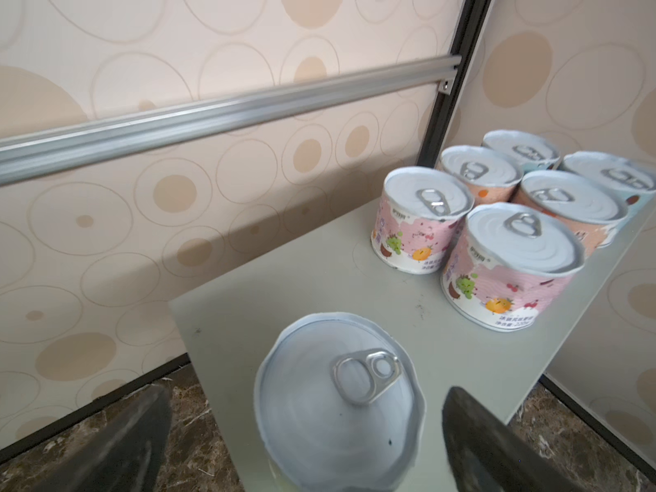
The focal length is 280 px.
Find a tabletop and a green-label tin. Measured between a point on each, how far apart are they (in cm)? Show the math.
Tabletop: at (320, 277), depth ≈ 24.8 cm
Green-label tin: at (342, 430), depth ≈ 11.3 cm
Offset across the image ≈ 4.4 cm
Depth offset = 24.8 - 11.3 = 13.5 cm
Total distance = √(offset across the image² + depth offset²) = √(4.4² + 13.5²) = 14.2 cm
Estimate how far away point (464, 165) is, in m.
0.270
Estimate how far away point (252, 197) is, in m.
0.471
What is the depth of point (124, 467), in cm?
7.1
